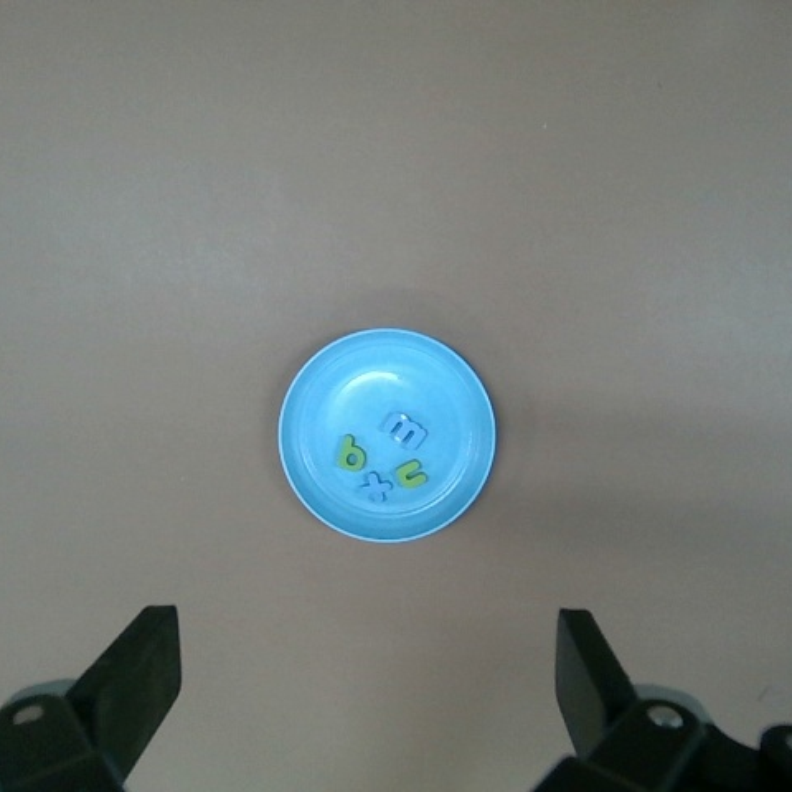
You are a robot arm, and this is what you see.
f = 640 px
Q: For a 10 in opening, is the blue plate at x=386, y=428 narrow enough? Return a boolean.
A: True
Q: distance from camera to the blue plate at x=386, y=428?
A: 24.0 in.
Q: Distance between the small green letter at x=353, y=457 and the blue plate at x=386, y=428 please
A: 1.7 in.
